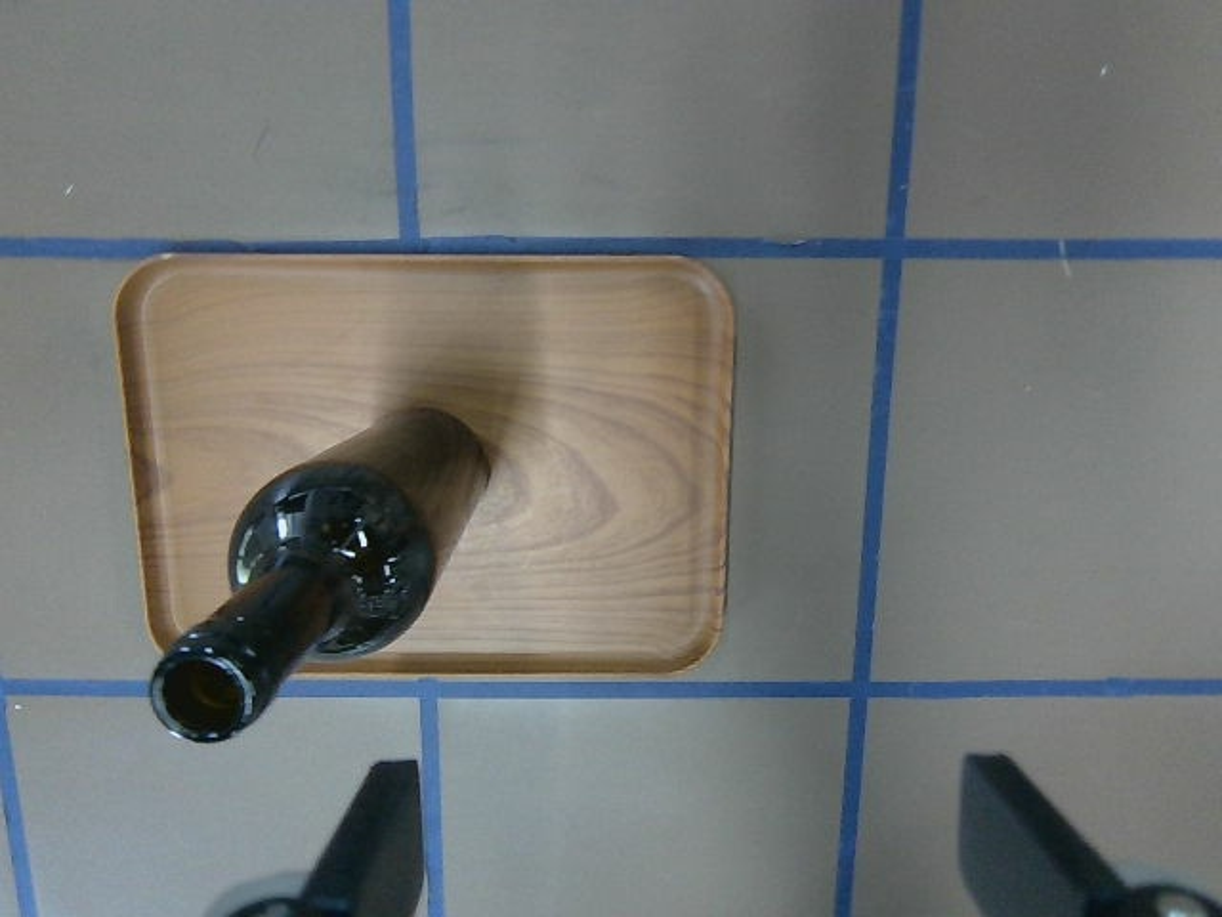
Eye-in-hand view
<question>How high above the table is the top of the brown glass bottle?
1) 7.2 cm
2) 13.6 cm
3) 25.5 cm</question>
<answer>3</answer>
